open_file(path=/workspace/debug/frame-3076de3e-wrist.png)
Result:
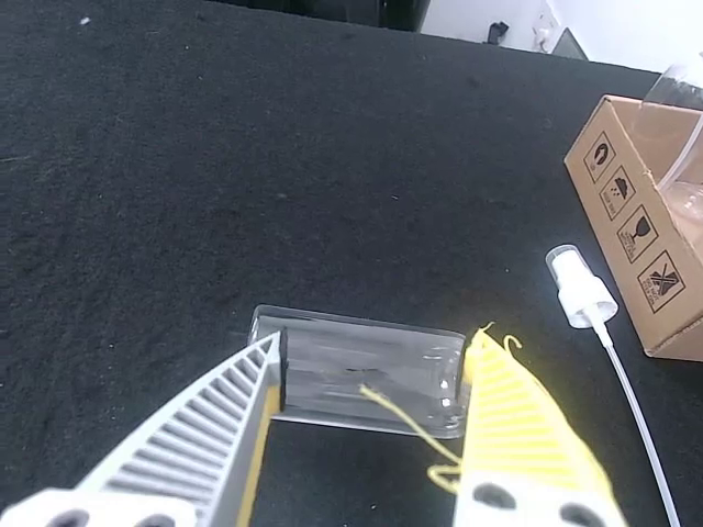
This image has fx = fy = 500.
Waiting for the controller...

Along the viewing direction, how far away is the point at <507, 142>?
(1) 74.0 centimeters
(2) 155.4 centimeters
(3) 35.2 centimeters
3
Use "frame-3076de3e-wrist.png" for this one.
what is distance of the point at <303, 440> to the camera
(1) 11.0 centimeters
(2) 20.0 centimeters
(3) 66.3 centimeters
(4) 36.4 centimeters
2
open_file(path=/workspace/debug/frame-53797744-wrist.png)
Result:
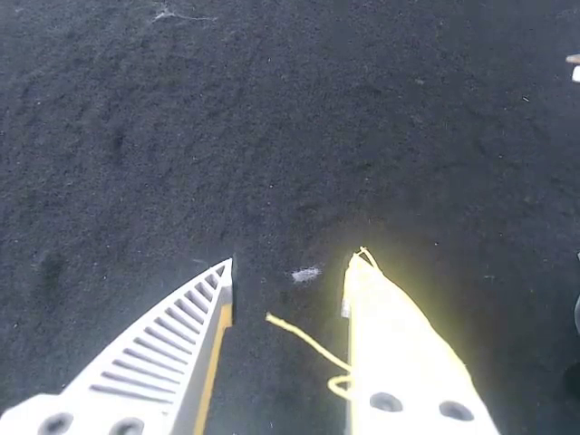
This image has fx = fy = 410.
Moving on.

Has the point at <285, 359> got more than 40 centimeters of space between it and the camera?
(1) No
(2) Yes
1
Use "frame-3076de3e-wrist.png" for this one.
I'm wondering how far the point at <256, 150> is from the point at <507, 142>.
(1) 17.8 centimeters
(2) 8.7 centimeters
1
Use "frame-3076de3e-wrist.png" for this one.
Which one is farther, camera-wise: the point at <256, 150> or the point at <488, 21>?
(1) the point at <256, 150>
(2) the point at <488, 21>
2
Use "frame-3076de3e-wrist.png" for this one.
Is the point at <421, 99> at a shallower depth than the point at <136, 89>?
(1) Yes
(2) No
2
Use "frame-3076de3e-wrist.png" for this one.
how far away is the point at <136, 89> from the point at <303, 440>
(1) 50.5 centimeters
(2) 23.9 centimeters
2
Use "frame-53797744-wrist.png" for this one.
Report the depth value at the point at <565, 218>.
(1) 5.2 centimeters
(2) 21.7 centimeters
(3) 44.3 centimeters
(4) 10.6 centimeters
2
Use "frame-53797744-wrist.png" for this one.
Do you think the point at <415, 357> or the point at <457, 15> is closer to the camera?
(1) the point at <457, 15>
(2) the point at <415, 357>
2
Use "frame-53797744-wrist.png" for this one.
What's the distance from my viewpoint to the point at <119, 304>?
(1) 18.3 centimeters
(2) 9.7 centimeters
1
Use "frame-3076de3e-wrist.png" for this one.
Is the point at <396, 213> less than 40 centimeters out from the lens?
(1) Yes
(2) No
1
